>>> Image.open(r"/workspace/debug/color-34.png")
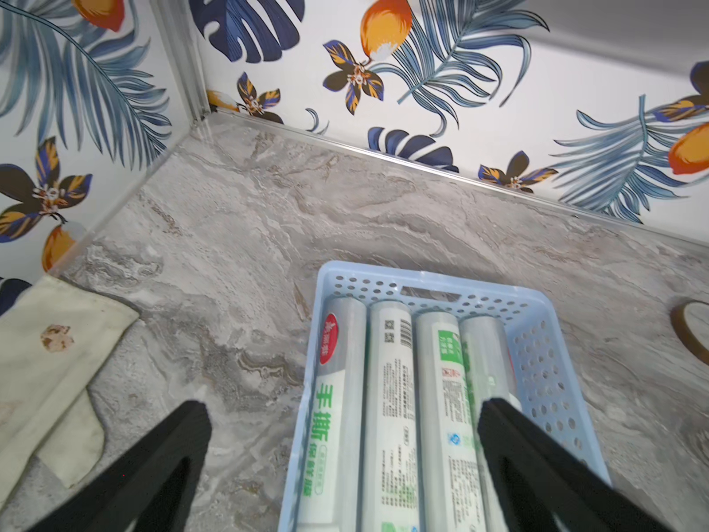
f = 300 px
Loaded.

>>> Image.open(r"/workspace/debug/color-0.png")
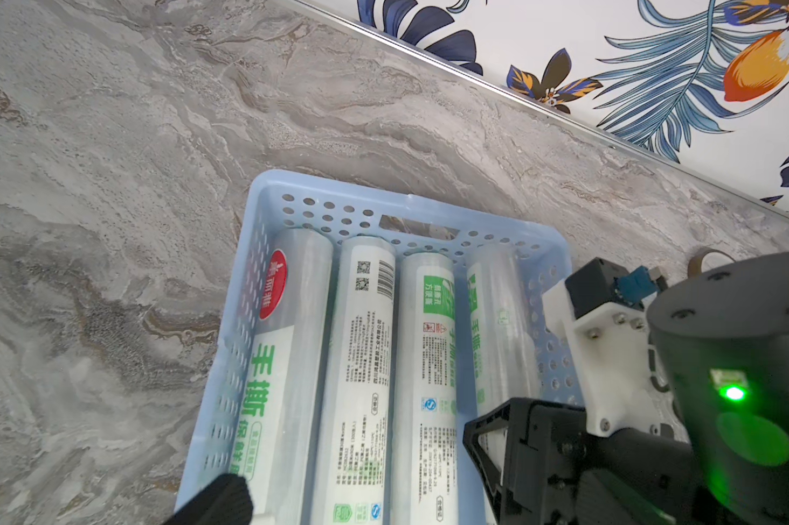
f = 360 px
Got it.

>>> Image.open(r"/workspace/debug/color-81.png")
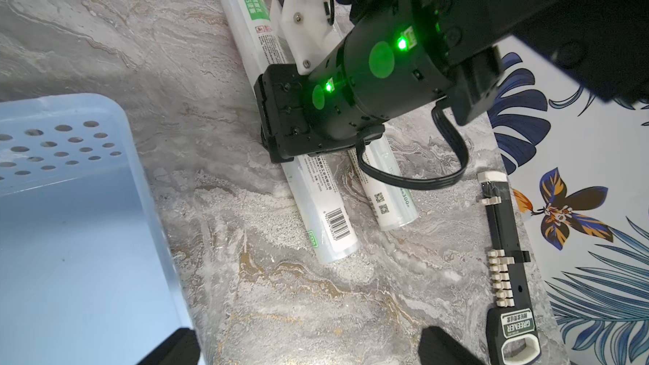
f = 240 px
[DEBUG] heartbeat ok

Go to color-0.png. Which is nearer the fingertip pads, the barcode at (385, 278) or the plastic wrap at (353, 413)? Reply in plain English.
The plastic wrap — that one's closer.
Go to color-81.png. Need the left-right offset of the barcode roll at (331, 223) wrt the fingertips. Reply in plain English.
Looks like 0.022 m right.
